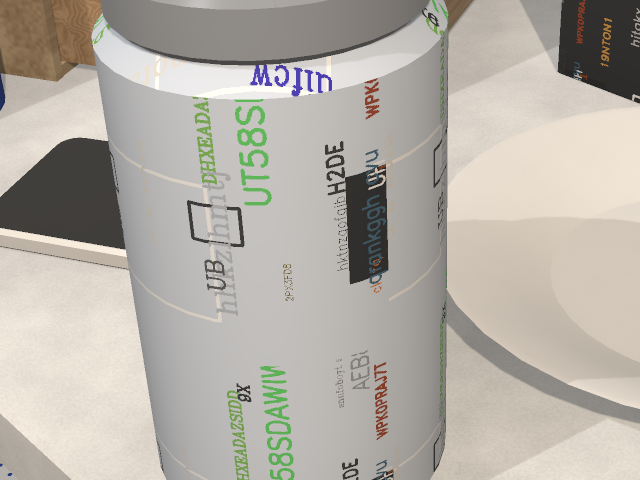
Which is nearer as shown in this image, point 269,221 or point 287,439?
point 269,221

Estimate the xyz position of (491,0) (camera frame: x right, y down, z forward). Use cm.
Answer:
(8.5, -11.9, 62.3)

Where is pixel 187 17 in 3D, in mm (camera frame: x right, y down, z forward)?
(-26, -44, 250)

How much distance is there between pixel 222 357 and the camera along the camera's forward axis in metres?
0.29

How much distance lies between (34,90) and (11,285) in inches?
6.08

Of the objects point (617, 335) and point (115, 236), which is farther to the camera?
point (115, 236)

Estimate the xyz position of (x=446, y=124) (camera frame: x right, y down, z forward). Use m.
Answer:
(0.029, -0.027, 0.292)

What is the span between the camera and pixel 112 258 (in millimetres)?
436

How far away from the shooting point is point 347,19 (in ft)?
0.83

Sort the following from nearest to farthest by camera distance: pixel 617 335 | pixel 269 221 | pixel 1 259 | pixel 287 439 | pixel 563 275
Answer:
pixel 269 221, pixel 287 439, pixel 617 335, pixel 563 275, pixel 1 259

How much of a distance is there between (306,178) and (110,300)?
6.96 inches

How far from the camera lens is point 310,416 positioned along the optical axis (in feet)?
0.98

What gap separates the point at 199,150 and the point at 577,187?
223 mm

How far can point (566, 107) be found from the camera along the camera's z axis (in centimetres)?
52.4

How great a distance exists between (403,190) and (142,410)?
13.5 centimetres

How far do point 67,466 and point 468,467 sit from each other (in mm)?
113

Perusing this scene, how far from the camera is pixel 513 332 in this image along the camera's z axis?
0.37 meters

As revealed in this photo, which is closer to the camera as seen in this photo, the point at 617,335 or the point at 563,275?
the point at 617,335

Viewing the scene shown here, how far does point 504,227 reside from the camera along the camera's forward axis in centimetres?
42.8

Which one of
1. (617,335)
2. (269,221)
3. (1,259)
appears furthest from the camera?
(1,259)

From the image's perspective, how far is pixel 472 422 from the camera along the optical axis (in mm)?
364

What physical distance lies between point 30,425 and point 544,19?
1.111ft

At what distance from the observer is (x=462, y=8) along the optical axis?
59.1 centimetres
